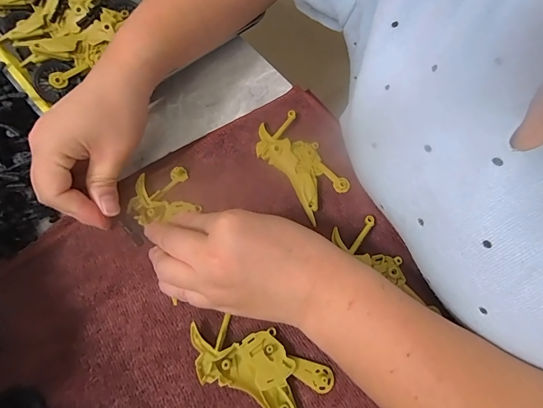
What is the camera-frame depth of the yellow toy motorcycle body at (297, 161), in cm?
31.3
